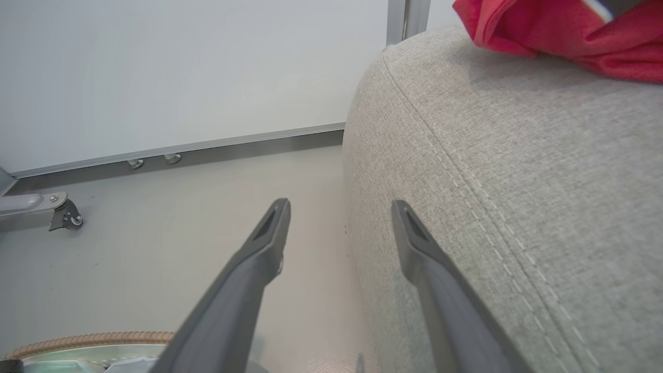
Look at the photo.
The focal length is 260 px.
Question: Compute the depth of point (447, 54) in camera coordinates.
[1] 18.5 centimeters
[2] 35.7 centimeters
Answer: 1

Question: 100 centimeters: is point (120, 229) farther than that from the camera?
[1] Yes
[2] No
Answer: 2

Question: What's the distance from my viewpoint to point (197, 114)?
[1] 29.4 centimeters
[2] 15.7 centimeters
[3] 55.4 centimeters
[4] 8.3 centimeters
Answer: 3

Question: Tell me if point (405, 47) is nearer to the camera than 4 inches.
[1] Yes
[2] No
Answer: 2

